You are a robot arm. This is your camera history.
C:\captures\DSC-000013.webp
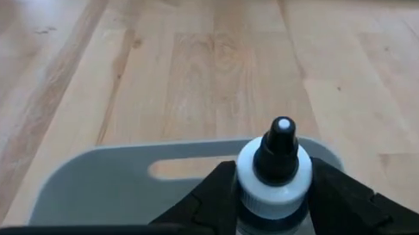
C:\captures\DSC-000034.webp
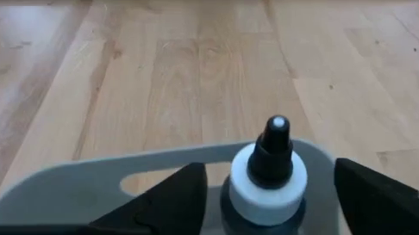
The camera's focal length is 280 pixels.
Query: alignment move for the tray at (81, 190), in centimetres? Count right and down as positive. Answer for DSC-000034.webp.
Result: [-8.4, 1.7]
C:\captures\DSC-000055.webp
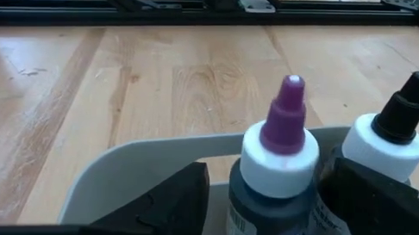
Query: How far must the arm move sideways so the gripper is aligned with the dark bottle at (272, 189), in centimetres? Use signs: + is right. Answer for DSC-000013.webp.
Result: -0.2
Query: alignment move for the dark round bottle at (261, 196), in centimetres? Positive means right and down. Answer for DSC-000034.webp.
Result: [-0.5, 0.0]
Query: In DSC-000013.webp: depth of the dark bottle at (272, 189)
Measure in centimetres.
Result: 8.9
